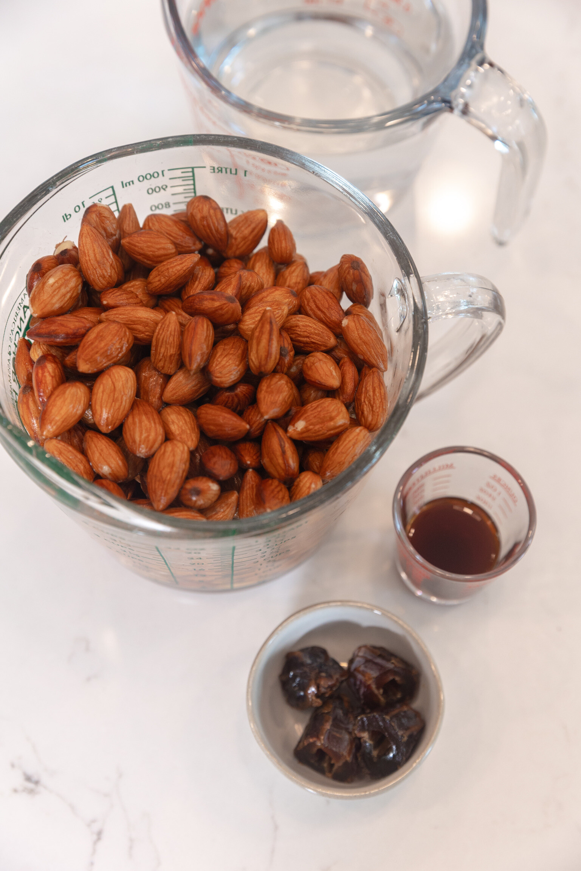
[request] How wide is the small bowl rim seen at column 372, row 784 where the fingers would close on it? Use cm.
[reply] approx. 7.0 centimeters
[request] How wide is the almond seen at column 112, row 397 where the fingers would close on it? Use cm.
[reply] approx. 1.4 centimeters
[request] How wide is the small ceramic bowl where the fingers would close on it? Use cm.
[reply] approx. 7.4 centimeters
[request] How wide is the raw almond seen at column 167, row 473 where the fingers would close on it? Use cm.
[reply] approx. 1.2 centimeters
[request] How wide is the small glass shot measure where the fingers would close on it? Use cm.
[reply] approx. 5.8 centimeters
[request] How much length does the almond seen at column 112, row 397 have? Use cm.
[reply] approx. 2.3 centimeters
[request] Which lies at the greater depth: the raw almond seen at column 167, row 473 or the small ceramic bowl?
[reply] the small ceramic bowl
